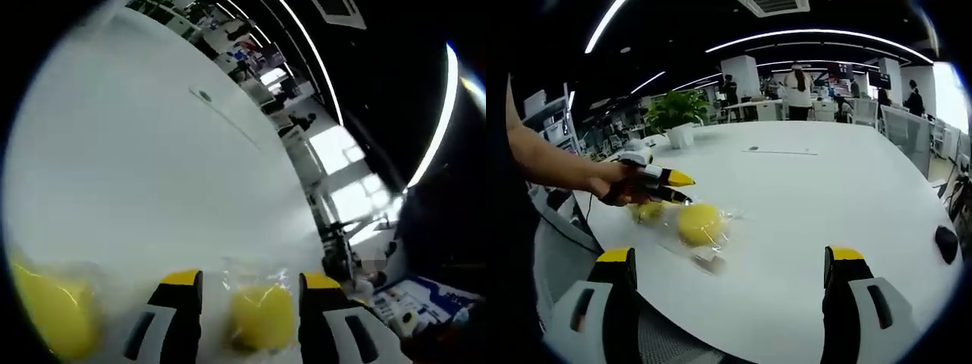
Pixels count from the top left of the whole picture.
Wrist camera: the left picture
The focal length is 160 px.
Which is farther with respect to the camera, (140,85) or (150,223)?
(140,85)

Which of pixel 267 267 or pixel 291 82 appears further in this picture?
pixel 291 82

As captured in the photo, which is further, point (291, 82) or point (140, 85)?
point (291, 82)

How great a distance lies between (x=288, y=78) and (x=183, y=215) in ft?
11.754

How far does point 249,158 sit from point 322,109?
19.687 feet

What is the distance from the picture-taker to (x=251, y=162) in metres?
0.355

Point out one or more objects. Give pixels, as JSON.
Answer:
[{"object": "round block", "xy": [259, 318]}]

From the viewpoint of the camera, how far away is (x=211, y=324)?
4.31 inches

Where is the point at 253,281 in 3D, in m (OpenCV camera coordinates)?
(0.003, 0.109, 0.188)

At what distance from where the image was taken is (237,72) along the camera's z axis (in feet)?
7.445

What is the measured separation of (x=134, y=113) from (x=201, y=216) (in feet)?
0.477

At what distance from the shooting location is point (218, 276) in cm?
14.8

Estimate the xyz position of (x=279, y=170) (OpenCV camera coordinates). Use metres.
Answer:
(0.100, -0.091, 0.548)

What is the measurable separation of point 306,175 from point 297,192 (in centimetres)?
38.2

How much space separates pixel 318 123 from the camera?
4.776 metres

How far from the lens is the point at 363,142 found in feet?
11.783

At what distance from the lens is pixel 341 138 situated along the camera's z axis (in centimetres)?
427.4

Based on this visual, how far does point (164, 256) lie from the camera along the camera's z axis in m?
0.110
